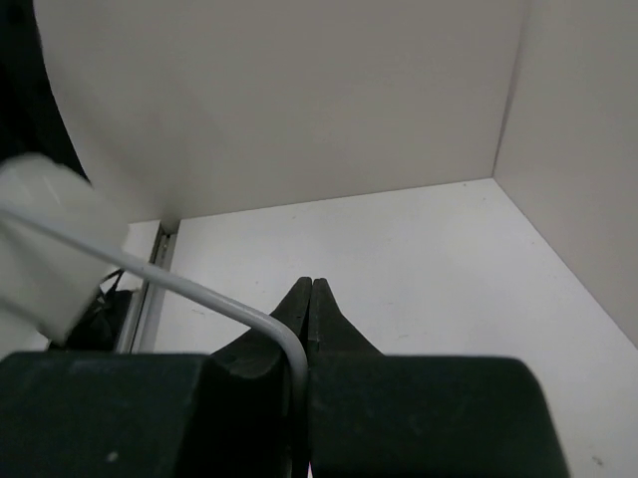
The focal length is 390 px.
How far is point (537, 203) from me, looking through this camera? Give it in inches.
28.7 inches
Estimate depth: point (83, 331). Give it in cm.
55.4 centimetres
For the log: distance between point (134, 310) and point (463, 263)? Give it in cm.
57.0 centimetres
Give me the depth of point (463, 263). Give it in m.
0.689 metres
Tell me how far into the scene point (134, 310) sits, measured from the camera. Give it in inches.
25.7 inches
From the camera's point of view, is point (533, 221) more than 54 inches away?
no
